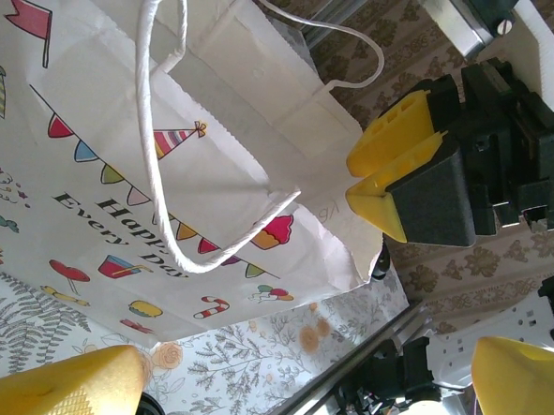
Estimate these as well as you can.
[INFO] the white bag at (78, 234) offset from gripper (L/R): Left: 13.6 centimetres
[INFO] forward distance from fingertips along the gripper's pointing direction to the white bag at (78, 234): 12.5 centimetres
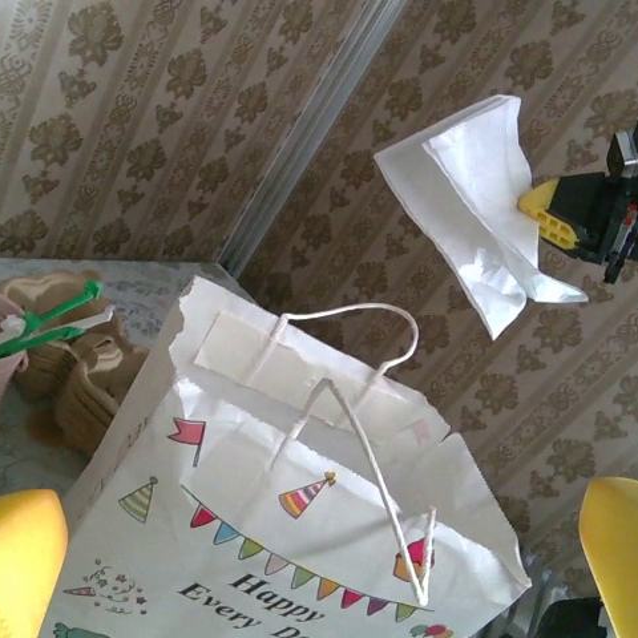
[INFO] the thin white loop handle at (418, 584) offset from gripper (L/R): Right: 5.1 centimetres
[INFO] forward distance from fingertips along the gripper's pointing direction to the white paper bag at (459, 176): 37.1 centimetres
